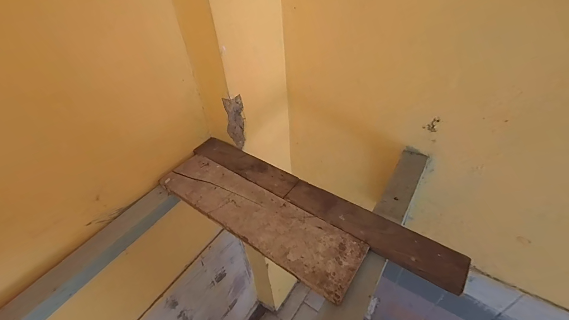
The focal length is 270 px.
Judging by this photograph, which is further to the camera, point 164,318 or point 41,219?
point 164,318

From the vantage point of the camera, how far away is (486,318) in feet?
2.927

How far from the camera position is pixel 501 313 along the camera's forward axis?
33.06 inches

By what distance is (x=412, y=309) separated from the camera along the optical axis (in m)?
1.106

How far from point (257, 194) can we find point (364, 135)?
1.234 ft

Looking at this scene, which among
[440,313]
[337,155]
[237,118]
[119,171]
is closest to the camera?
[119,171]

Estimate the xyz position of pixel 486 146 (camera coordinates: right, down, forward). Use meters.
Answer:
(0.454, -0.029, 0.601)

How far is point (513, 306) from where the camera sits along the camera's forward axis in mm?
804

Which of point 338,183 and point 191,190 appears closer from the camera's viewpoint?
point 191,190

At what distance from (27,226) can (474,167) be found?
3.011 feet

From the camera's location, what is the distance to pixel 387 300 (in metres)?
1.199

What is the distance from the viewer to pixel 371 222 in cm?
52.7

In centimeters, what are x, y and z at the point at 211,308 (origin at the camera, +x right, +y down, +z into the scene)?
(-28.9, 58.8, 105.6)

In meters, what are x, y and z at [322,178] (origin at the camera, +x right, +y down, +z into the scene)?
(0.130, 0.062, 0.911)

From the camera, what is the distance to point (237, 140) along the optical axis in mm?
722

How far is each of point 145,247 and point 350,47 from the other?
829 millimetres

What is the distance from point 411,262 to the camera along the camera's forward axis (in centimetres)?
45.7

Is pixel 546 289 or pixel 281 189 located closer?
pixel 281 189

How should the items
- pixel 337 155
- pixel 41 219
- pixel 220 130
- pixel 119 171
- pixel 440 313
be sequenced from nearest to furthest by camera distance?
pixel 41 219
pixel 119 171
pixel 220 130
pixel 337 155
pixel 440 313

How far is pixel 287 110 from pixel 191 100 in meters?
0.309

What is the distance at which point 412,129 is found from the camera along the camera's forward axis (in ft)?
2.188

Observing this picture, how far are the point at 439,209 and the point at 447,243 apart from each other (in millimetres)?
127

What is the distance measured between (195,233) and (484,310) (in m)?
1.002
